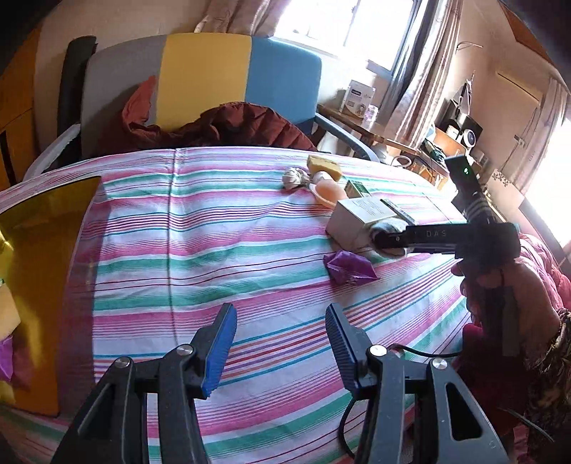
where is the yellow sponge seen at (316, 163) relative to the camera? answer as x, y, z in centimetres, using x right, y down, z forward.
Answer:
(6.8, -16.2, 39.0)
Tell me the x, y and z of the purple packet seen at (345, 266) as seen from the camera, in centimetres, with x right, y down, z forward.
Answer:
(7.6, 2.0, 24.7)
